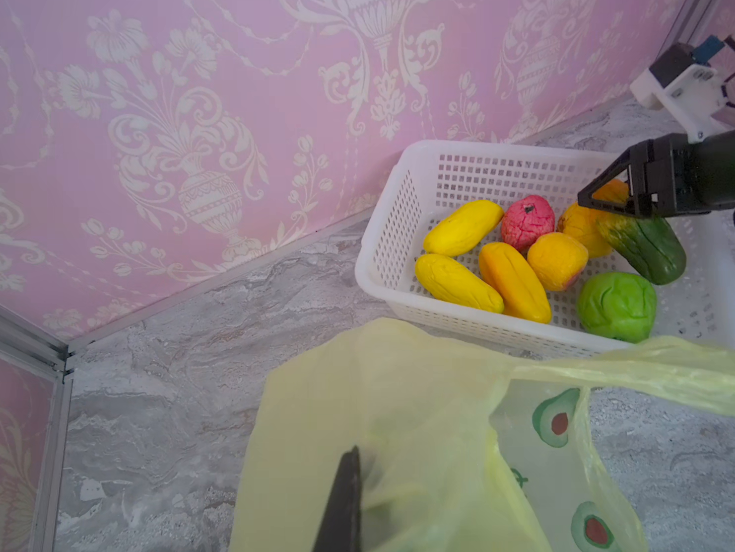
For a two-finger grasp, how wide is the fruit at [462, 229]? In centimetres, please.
around 5.2 cm
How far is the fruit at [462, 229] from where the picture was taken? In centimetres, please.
around 45.5 cm
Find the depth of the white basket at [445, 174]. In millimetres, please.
around 489 mm
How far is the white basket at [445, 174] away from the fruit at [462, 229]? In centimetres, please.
around 8.8 cm
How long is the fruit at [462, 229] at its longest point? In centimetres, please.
around 11.1 cm
